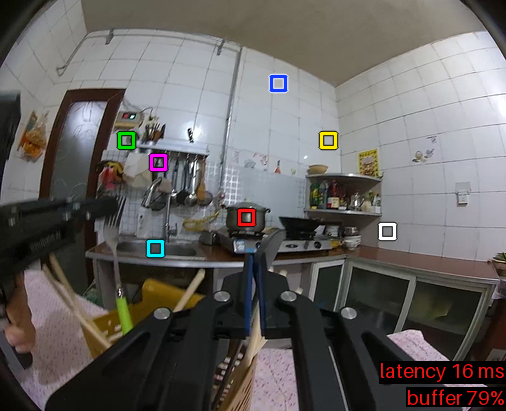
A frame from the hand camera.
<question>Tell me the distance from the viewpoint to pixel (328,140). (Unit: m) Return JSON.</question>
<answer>{"result_m": 1.96}</answer>
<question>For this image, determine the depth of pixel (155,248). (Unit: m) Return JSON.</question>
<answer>{"result_m": 0.94}</answer>
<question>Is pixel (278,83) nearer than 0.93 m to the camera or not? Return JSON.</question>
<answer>{"result": false}</answer>
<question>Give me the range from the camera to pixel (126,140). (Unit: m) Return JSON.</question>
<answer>{"result_m": 1.14}</answer>
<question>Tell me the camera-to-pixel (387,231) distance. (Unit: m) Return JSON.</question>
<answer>{"result_m": 1.44}</answer>
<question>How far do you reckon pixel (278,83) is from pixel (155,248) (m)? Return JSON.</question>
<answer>{"result_m": 1.86}</answer>
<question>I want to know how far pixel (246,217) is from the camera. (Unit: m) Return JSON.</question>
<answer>{"result_m": 1.12}</answer>
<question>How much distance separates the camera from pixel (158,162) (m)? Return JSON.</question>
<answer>{"result_m": 1.21}</answer>
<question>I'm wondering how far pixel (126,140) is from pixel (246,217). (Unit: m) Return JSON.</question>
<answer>{"result_m": 1.05}</answer>
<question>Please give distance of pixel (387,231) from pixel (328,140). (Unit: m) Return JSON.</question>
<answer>{"result_m": 1.15}</answer>
